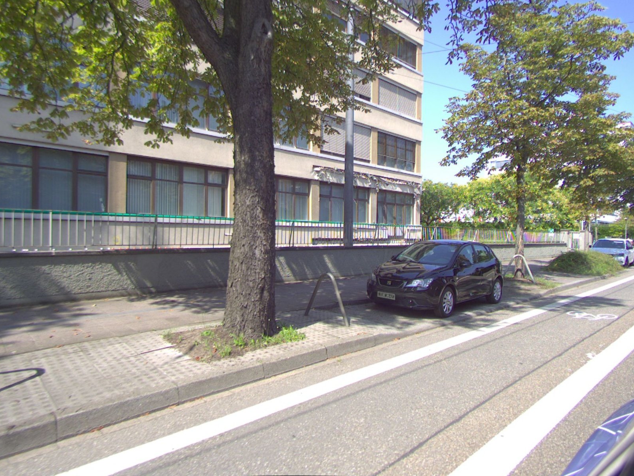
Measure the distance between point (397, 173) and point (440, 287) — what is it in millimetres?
23707

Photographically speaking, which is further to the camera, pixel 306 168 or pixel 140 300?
pixel 306 168

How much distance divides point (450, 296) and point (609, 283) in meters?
9.08

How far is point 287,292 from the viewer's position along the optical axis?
30.7 feet

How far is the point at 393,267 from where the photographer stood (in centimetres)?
798

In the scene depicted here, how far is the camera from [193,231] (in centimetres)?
909

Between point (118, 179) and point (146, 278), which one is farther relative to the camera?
point (118, 179)

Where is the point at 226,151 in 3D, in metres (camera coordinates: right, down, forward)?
(-4.63, -4.23, 19.82)

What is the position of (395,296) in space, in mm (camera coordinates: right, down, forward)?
(1482, 1058, 7583)

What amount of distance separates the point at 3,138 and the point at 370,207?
21.1m

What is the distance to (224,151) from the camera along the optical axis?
64.6 feet

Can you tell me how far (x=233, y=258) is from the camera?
5256mm

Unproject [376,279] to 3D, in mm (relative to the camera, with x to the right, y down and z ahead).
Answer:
(1209, 812, 8161)

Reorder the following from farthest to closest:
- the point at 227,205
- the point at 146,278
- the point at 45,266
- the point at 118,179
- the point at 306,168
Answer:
the point at 306,168 → the point at 227,205 → the point at 118,179 → the point at 146,278 → the point at 45,266

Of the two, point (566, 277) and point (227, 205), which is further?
point (227, 205)

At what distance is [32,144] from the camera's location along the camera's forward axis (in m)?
14.1

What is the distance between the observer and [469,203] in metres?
52.6

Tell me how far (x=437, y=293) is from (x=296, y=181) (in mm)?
17360

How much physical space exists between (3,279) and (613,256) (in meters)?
21.9

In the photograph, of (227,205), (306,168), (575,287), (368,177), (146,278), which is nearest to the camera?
(146,278)

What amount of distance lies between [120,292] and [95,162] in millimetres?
10523

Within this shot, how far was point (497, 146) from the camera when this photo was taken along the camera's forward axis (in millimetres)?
13705

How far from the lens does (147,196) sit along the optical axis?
1763 cm
